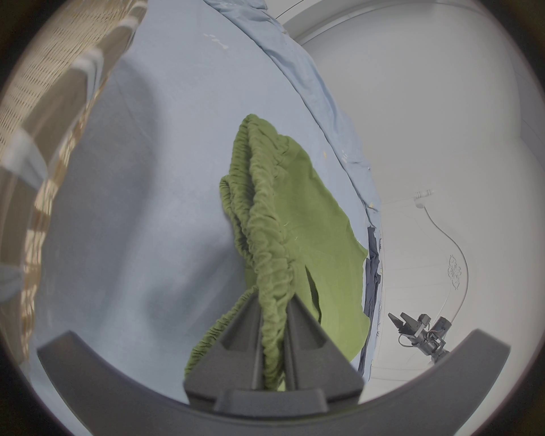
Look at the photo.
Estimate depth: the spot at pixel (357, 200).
The depth is 57.3 centimetres.

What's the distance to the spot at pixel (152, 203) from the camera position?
Estimated at 7.5 centimetres.

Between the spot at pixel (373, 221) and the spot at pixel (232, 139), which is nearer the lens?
The spot at pixel (232, 139) sits closer.

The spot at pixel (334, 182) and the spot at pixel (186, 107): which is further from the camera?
The spot at pixel (334, 182) is the farther one.

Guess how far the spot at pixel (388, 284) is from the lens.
80.2 centimetres or so.

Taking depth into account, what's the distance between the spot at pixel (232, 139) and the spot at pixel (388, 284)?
~121.0 centimetres

